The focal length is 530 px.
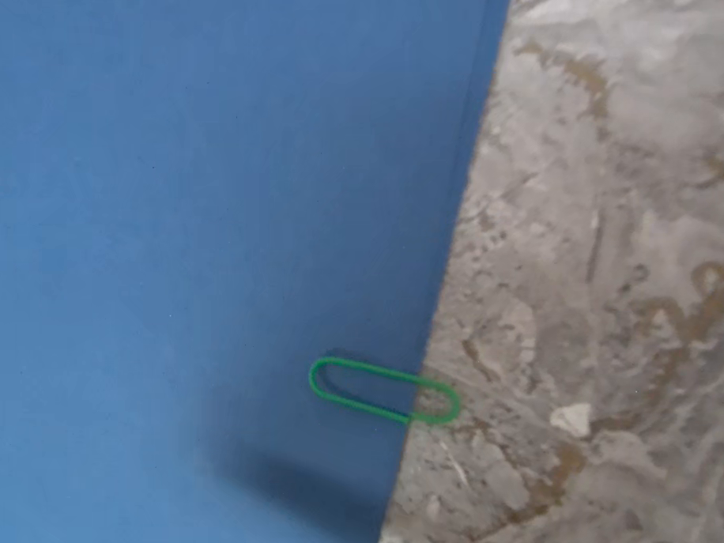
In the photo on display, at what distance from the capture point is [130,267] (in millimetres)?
120

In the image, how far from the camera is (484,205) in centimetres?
10.3

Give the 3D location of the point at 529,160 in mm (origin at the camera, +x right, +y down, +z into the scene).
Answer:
(28, -18, 101)

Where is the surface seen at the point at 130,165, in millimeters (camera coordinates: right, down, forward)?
(-55, -23, 118)

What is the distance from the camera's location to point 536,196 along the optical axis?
0.331ft

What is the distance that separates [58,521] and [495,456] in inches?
4.59

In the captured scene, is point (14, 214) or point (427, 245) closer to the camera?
point (427, 245)

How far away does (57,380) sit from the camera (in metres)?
0.128

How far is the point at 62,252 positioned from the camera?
0.125 metres

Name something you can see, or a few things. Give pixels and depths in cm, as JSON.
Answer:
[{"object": "blue sheet", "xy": [152, 256], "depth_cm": 11.9}]

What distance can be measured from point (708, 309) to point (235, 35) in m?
0.097

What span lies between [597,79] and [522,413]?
2.15 inches

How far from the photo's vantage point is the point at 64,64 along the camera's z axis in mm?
121

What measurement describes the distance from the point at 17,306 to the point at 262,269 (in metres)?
0.074

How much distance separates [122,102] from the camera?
0.118 metres

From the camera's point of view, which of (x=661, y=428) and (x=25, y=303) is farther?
(x=25, y=303)

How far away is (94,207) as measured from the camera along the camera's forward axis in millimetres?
122
